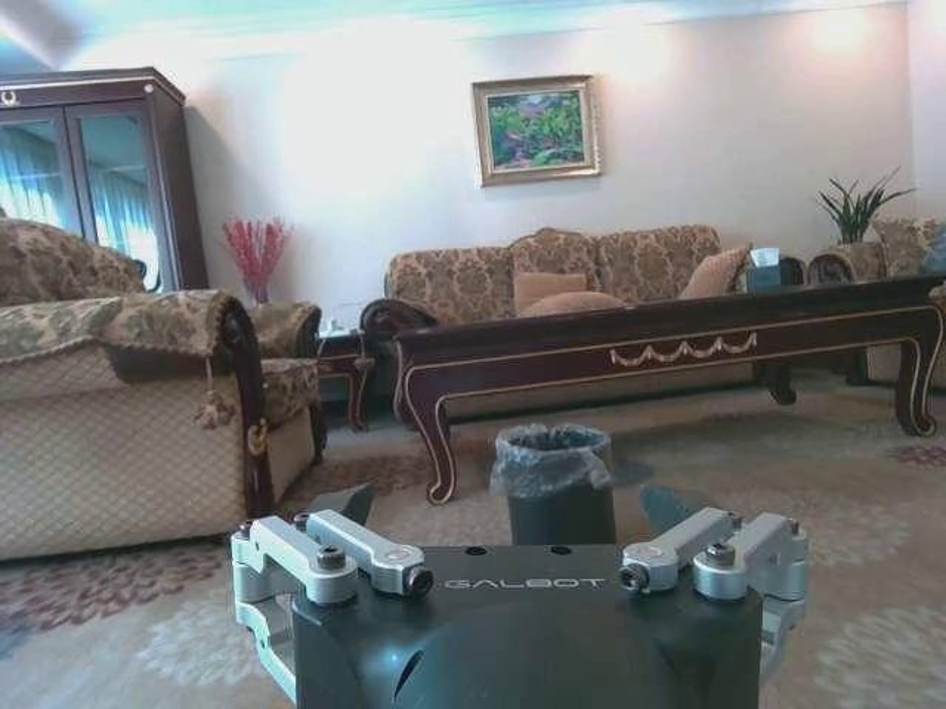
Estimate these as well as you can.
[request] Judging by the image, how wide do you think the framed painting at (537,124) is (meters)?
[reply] That'd be about 0.79 m.
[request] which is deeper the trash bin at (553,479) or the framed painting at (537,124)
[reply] The framed painting is deeper.
